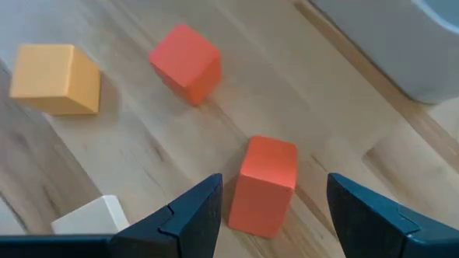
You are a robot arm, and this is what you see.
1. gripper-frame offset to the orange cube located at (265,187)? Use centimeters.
That's 0.5 cm left, 1.2 cm down and 1.7 cm forward.
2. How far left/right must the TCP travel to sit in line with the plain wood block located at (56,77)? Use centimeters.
Roughly 11.5 cm left.
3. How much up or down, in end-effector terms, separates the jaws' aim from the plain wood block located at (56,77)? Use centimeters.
The plain wood block located at (56,77) is 4.1 cm up.
